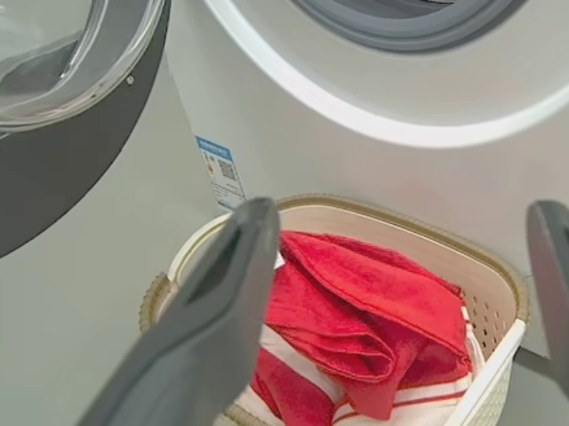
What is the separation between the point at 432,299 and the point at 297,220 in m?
0.202

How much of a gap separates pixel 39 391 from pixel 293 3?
0.483 metres

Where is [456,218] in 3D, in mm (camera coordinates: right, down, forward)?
(148, 4, 540)

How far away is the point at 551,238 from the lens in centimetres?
9.7

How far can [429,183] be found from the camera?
1.766 feet

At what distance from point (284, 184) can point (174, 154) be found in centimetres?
42.1

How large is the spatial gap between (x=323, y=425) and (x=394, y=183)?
8.63 inches

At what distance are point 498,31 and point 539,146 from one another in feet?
0.293

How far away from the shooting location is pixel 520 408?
567 millimetres

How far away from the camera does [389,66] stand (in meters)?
0.527

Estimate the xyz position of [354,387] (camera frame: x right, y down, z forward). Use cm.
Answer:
(5.3, 13.6, 49.3)

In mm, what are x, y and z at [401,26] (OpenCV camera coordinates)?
(91, -149, 496)

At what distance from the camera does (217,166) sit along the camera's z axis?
784 millimetres

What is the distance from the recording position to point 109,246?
36.20 inches

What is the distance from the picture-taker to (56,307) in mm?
829

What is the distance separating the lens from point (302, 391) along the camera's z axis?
21.80 inches

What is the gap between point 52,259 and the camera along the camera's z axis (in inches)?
36.21

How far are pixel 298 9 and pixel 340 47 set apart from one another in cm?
5.1
